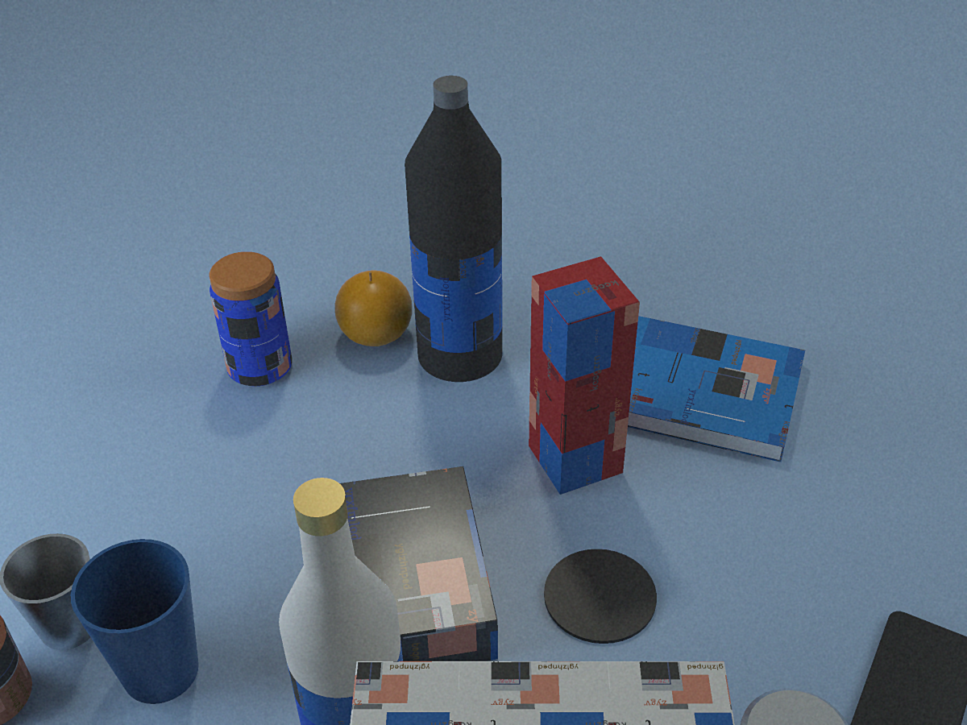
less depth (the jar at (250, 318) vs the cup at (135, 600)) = cup
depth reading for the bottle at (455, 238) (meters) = 1.07
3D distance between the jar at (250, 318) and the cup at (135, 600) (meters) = 0.30
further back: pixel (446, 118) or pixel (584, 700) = pixel (446, 118)
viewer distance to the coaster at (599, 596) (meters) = 0.99
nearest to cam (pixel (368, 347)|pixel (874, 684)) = pixel (874, 684)
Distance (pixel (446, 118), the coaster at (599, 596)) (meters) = 0.43
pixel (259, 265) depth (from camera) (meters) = 1.13
